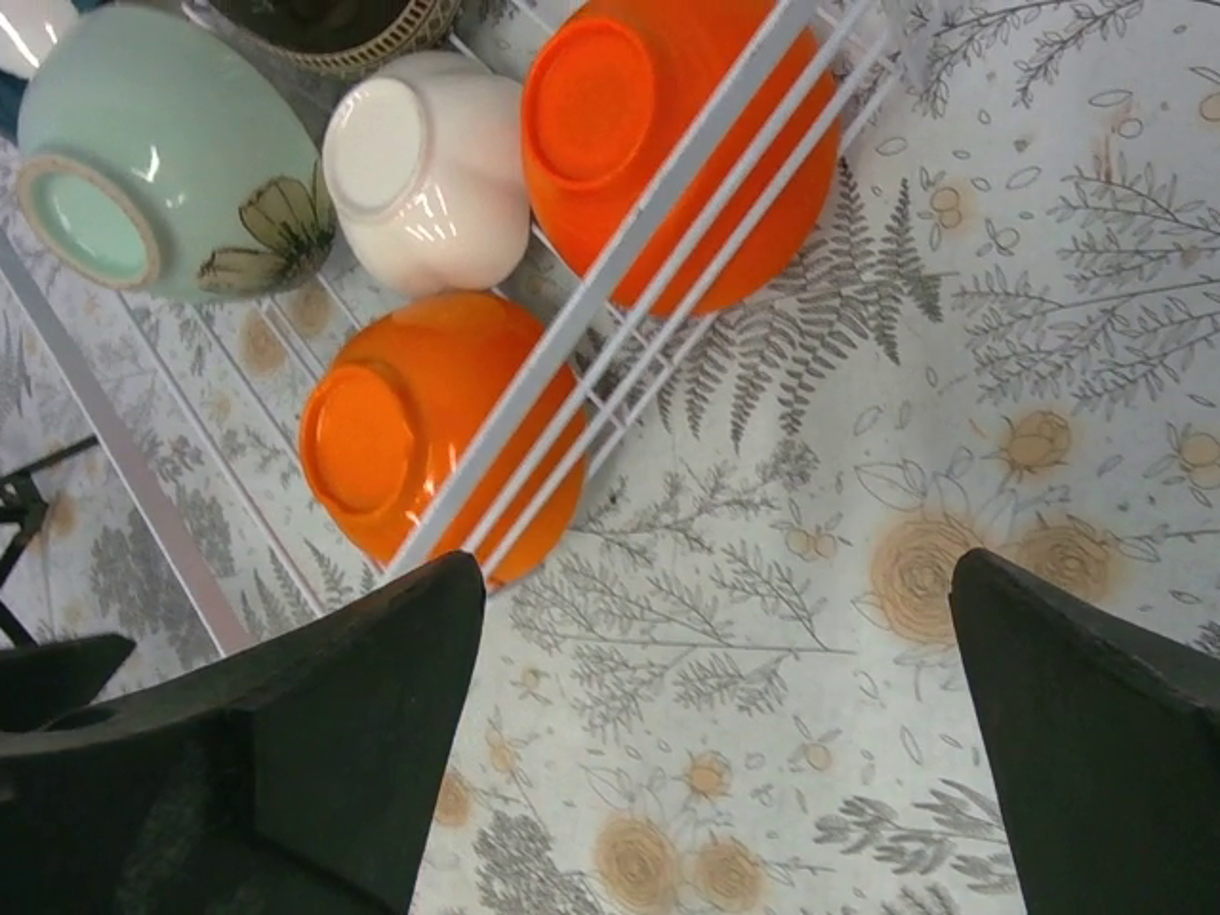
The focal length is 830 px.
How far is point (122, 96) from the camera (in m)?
0.291
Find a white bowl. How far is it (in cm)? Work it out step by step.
Location: (424, 134)
Edges: (414, 54), (436, 292)
Size in pixels = √((436 - 414)² + (292 - 54)²) = 239 px
True size ≈ 8.6 cm
Distance = focal length × true size / size in pixels = 830 × 8.6 / 239 = 29.9 cm
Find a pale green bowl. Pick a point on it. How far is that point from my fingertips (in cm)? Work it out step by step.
Where the fingertips would meet: at (716, 568), depth ≈ 14.9 cm
Pale green bowl: at (170, 185), depth ≈ 29.6 cm
Ahead = object depth - fingertip depth = 29.6 - 14.9 = 14.7 cm
Right of the fingertips ≈ -19.9 cm
Down from the fingertips ≈ -12.0 cm
Distance = √(ahead² + right² + down²) = √(14.7² + (-19.9)² + (-12.0)²) = 27.5 cm
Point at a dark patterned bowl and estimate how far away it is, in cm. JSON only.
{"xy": [340, 52], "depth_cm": 30.5}
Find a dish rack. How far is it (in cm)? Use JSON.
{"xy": [866, 52], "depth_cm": 27.9}
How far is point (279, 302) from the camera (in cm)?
42.9
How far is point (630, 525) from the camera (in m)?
0.329
